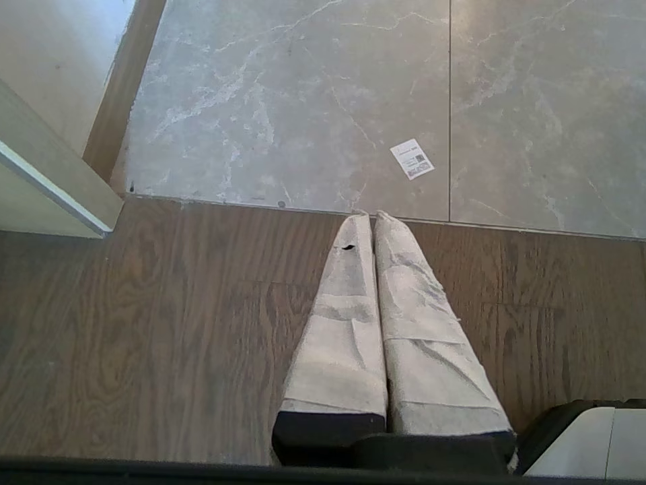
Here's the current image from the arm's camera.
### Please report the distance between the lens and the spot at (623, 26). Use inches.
That's 35.8 in.

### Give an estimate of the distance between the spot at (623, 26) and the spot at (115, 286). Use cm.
Around 112.0 cm.

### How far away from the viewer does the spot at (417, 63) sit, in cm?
Around 88.5 cm.

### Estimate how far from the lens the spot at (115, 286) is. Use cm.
I'd estimate 71.9 cm.

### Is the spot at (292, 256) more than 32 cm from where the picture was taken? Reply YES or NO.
YES.

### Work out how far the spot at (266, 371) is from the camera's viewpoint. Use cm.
Maybe 66.7 cm.

